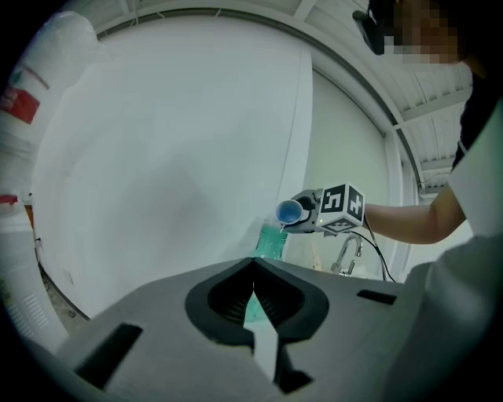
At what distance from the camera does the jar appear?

25.2 centimetres

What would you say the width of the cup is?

7.4 centimetres

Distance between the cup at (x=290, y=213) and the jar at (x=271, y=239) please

10.3 centimetres

